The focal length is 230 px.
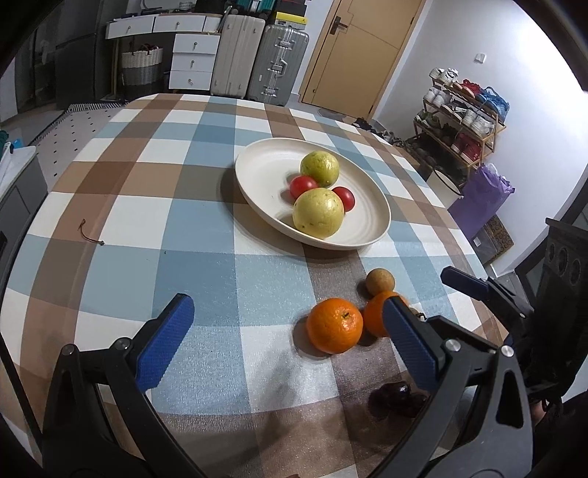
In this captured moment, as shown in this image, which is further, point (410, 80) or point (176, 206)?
point (410, 80)

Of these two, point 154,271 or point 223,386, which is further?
point 154,271

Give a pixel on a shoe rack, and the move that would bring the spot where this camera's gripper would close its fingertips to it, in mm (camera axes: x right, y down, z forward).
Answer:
[463,118], offset (1176, -783, 897)

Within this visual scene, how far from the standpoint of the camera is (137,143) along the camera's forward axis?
0.25m

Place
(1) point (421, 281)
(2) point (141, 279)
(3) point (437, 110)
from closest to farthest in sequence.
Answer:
(2) point (141, 279), (1) point (421, 281), (3) point (437, 110)

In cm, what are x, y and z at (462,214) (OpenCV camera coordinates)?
(110.7, -9.6, 111.4)

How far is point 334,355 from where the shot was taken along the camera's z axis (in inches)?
6.06

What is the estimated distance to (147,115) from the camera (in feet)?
1.03

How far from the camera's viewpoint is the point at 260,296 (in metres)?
0.17

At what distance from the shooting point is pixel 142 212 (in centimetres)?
18.6

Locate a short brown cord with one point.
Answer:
(85, 236)

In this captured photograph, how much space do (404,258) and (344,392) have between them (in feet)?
0.60

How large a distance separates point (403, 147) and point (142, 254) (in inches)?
78.36

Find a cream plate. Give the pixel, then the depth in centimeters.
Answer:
(265, 173), 27.2 centimeters

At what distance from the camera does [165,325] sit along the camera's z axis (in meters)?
0.08

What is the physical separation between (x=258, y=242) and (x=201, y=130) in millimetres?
231

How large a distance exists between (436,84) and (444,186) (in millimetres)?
959

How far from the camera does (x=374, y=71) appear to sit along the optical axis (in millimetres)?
1862

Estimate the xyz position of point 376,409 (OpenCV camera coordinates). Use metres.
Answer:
(0.069, 0.139, 0.124)

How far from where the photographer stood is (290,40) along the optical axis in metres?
1.22
